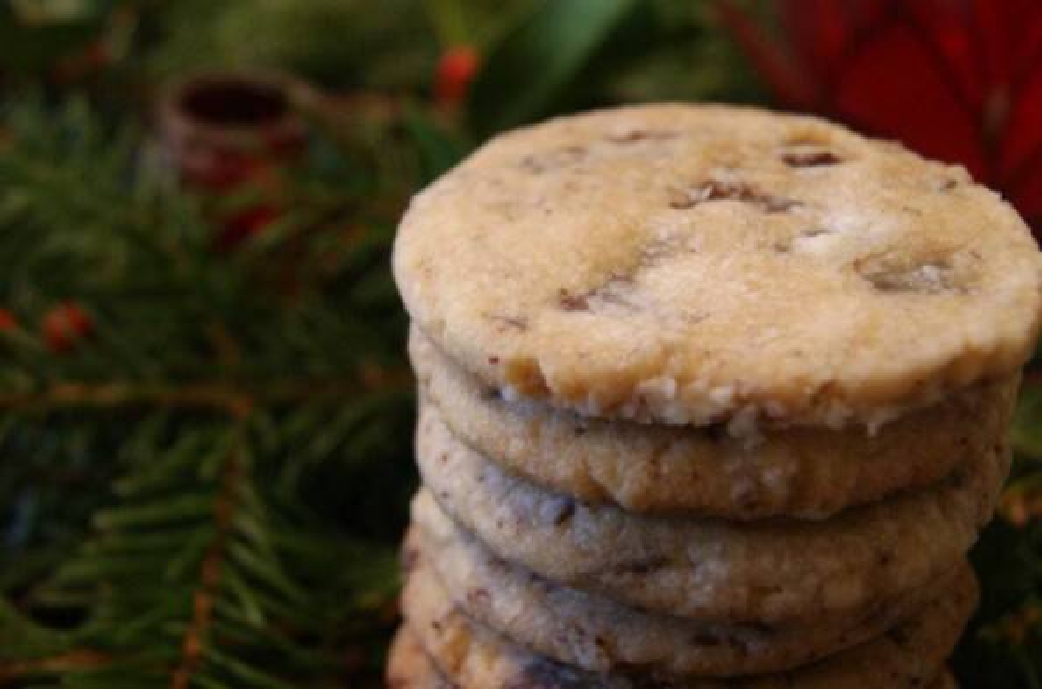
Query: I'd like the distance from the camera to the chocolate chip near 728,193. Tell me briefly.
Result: That's 0.199 metres.
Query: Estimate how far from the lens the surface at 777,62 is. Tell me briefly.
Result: Depth: 0.272 metres.
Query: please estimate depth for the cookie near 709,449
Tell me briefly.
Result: 0.174 metres, roughly.
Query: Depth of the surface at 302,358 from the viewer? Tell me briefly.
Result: Maybe 0.268 metres.
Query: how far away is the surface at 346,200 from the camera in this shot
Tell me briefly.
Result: It's roughly 0.274 metres from the lens.
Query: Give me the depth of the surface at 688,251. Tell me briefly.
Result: I'd say 0.188 metres.
